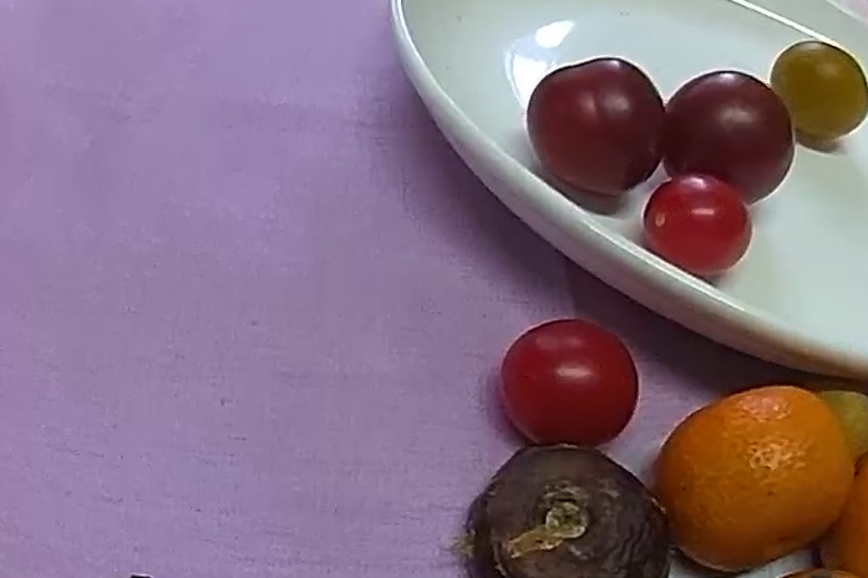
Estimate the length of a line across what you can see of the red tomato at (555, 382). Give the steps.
Physical size ≈ 3.1 cm
Edge pixels: (500, 382), (638, 382)
Size in the image = 638 − 500 = 138 px
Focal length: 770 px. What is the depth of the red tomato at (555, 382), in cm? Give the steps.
Distance = focal length × physical size ÷ size in the image = 770 × 3.1 ÷ 138 = 17.3 cm
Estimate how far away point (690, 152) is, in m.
0.209
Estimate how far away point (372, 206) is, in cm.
21.2
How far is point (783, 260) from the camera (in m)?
0.226
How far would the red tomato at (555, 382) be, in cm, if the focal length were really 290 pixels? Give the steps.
Distance = focal length × physical size ÷ size in the image = 290 × 3.1 ÷ 138 = 6.5 cm
